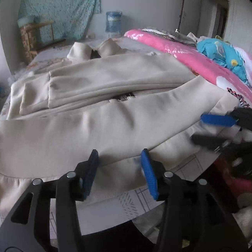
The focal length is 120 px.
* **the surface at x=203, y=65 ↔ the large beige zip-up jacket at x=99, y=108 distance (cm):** 44.1
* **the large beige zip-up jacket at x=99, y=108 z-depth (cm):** 16.8
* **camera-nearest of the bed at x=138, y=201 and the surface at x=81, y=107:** bed at x=138, y=201
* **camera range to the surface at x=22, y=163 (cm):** 11.0
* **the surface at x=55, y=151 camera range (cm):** 12.6
